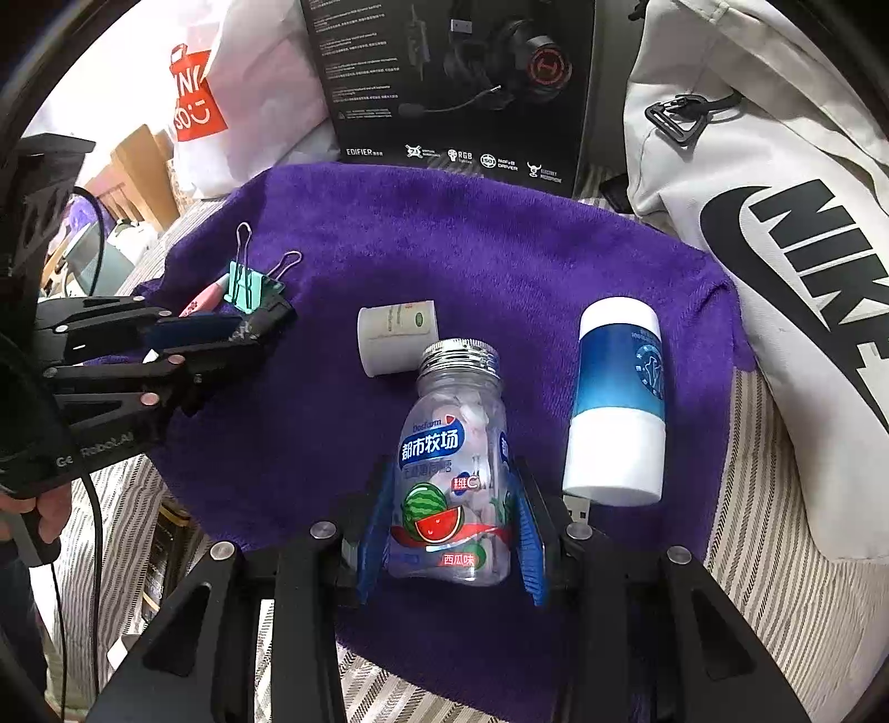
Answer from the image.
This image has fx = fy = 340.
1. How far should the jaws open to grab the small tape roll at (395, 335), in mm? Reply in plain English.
The small tape roll at (395, 335) is roughly 31 millimetres across.
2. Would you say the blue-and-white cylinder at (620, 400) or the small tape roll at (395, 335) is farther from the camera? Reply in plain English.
Between the blue-and-white cylinder at (620, 400) and the small tape roll at (395, 335), the more distant from the lens is the small tape roll.
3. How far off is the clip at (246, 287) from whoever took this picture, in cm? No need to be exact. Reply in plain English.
The clip at (246, 287) has a depth from the camera of 17 centimetres.
